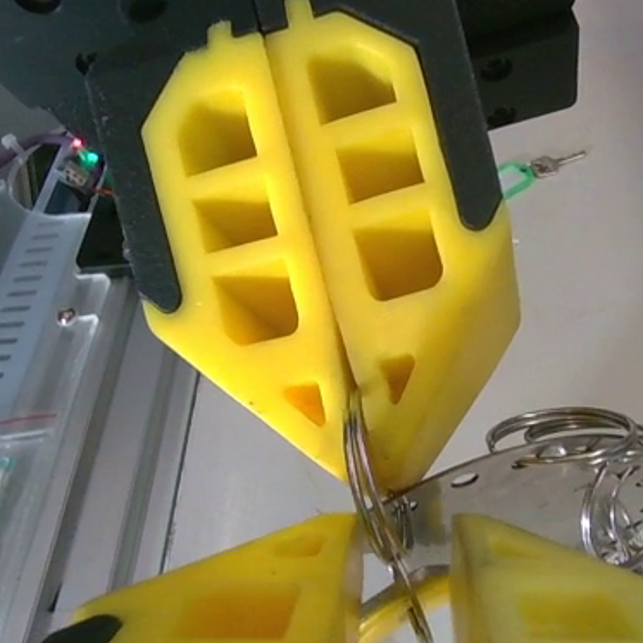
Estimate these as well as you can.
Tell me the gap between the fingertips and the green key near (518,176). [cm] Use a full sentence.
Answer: From the fingertips, the distance to the green key near (518,176) comes to 33.2 centimetres.
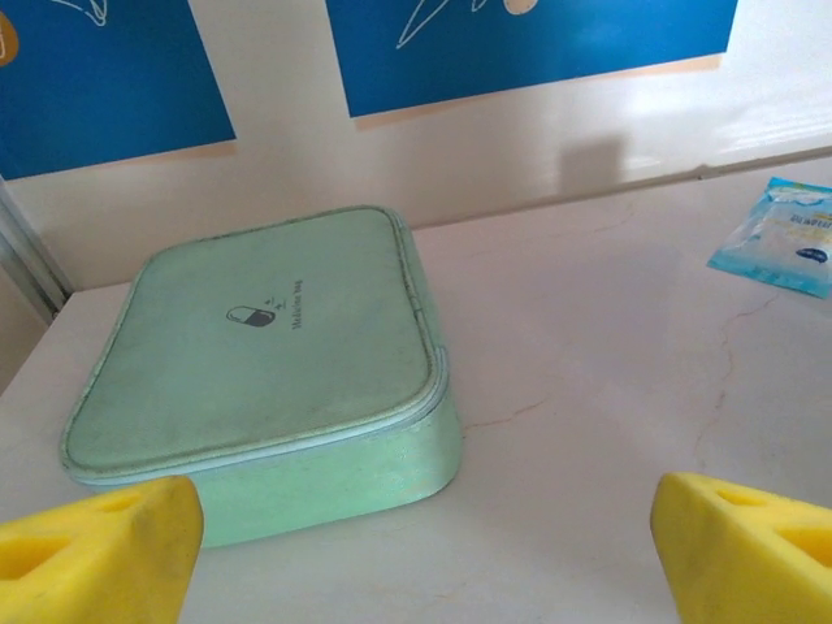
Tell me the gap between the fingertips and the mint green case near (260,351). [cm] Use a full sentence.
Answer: From the fingertips, the distance to the mint green case near (260,351) comes to 25.7 centimetres.
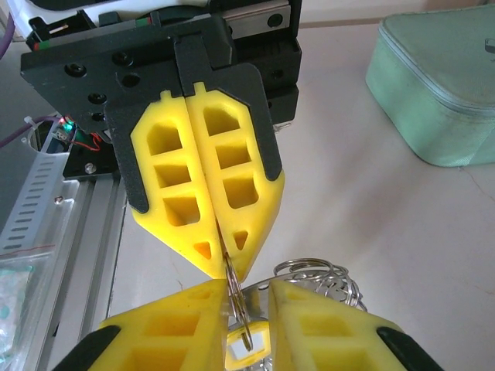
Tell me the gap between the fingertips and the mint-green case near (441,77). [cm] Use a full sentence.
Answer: From the fingertips, the distance to the mint-green case near (441,77) comes to 36.2 centimetres.
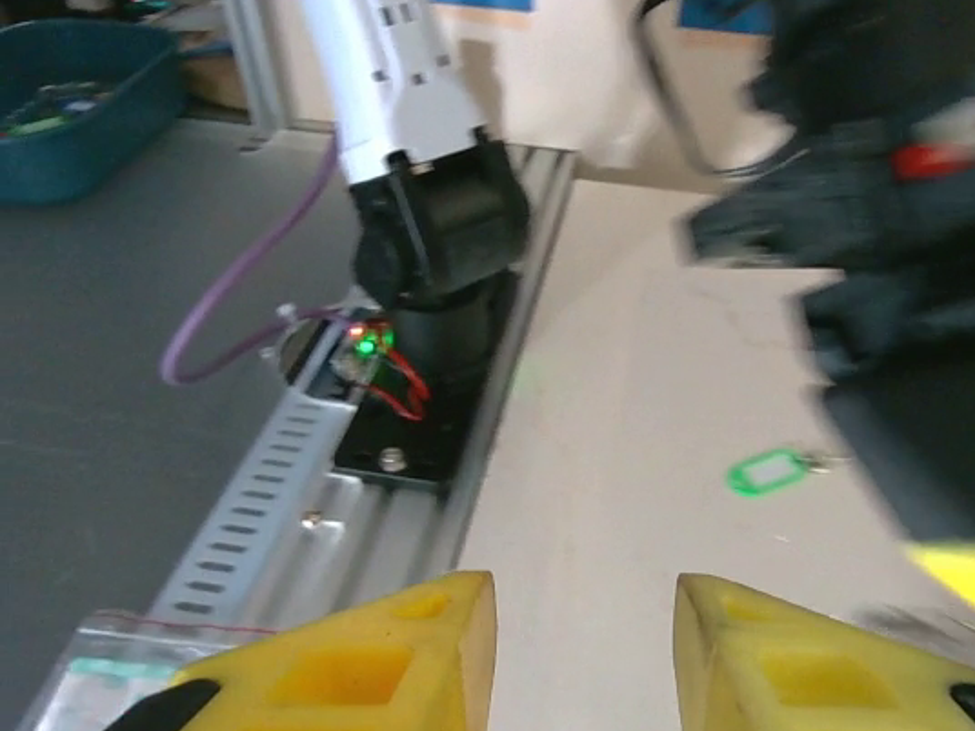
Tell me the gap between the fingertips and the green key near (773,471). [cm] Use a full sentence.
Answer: From the fingertips, the distance to the green key near (773,471) comes to 33.6 centimetres.
